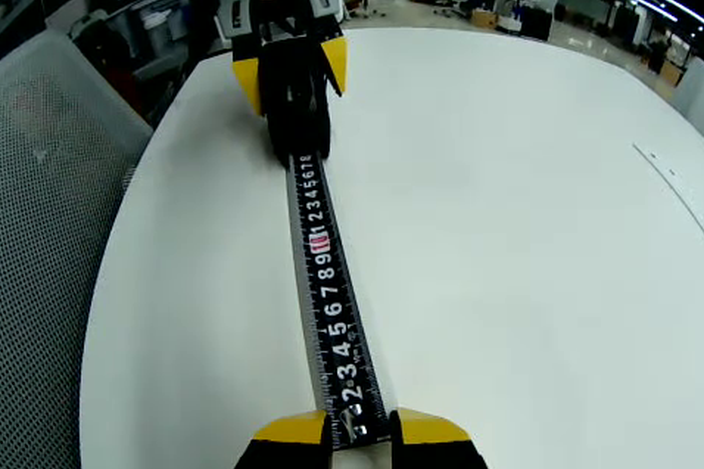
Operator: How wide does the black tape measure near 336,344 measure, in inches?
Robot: approx. 1.1 in
